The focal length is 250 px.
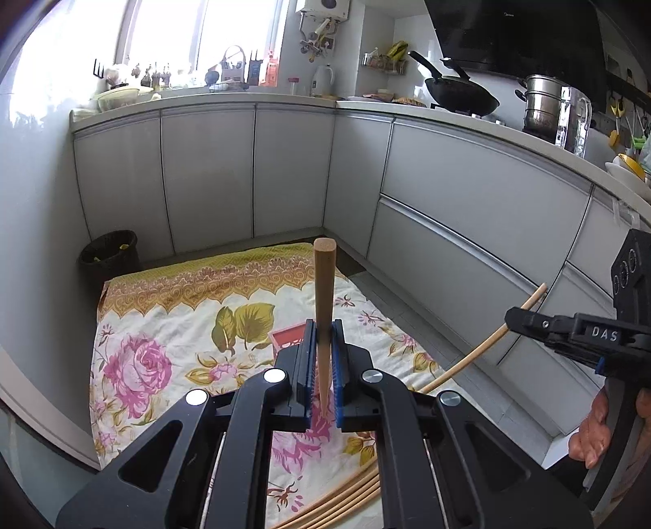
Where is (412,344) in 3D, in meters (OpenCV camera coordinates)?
(0.172, 0.156, 0.460)

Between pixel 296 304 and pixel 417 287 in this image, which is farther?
pixel 417 287

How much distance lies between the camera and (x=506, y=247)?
0.58 m

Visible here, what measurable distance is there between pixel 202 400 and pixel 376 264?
1.07 metres

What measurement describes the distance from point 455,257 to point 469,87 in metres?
0.67

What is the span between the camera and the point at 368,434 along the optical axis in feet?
0.99

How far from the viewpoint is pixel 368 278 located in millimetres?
1186

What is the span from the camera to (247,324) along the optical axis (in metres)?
0.46

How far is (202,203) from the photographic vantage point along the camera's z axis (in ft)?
3.20

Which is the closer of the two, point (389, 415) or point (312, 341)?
point (389, 415)

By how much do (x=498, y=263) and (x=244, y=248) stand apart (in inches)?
43.43

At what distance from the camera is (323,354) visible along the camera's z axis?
0.13m

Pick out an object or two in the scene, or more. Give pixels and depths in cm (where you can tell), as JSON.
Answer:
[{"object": "floral cloth", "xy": [163, 324], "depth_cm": 41.5}, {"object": "red holder box", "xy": [286, 340]}, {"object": "wooden chopstick", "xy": [323, 285], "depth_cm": 10.0}, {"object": "dark waste basket", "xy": [108, 254]}]

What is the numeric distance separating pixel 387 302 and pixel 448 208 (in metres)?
0.49

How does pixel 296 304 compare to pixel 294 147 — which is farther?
pixel 294 147

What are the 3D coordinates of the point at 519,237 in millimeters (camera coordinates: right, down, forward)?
(534, -80, 537)

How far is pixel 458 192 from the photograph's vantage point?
2.233 ft

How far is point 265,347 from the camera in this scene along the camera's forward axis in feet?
1.40
